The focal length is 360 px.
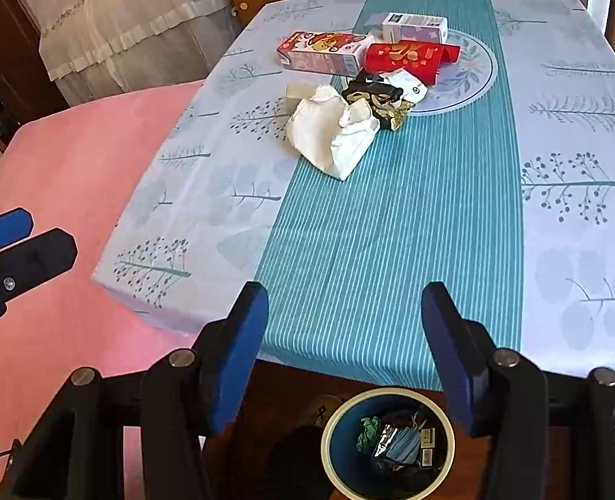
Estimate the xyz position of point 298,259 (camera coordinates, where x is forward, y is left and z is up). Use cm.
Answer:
(32.5, 0.8, -0.9)

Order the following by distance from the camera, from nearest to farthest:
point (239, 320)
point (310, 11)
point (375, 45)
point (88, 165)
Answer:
point (239, 320), point (375, 45), point (310, 11), point (88, 165)

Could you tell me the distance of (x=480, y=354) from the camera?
0.079 meters

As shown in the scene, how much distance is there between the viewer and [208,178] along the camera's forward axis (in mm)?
420

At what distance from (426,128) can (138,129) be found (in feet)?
2.529

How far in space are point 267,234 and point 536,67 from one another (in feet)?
1.250

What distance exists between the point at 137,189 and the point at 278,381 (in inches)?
26.86

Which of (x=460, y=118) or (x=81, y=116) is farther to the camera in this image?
(x=81, y=116)

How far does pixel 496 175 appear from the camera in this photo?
29.2 centimetres

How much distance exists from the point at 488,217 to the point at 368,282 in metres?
0.118

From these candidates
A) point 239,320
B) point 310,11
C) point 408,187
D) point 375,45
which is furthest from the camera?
point 310,11

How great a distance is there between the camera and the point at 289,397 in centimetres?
92.8

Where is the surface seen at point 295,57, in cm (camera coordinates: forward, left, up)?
(44.8, 2.2, 26.7)

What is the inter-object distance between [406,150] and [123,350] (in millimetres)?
534

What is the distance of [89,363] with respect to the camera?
545mm

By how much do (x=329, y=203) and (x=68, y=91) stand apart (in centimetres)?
242.2

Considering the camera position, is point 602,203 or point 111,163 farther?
point 111,163

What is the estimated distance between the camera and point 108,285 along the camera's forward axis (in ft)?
1.309

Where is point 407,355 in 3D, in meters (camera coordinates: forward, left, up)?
(0.253, -0.073, -0.081)

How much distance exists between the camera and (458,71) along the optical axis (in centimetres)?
37.0

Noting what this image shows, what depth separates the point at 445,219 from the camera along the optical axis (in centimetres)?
29.2

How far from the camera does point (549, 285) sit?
0.233m

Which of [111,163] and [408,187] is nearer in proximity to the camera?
[408,187]
